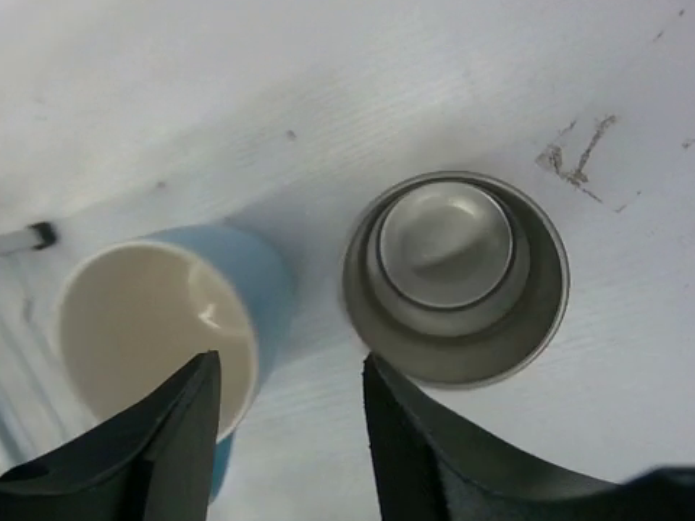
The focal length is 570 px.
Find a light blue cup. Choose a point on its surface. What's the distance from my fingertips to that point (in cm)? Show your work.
Where the fingertips would meet: at (288, 342), depth ≈ 14.9 cm
Light blue cup: at (171, 294), depth ≈ 28.1 cm
Forward = object depth − fingertip depth = 28.1 − 14.9 = 13.2 cm
Right of the fingertips ≈ -5.9 cm
Down from the fingertips ≈ -0.8 cm
Straight-line distance = √(forward² + right² + down²) = √(13.2² + (-5.9)² + (-0.8)²) = 14.5 cm
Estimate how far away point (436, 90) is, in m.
0.259
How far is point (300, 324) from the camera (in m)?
0.298
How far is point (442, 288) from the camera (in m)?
0.275
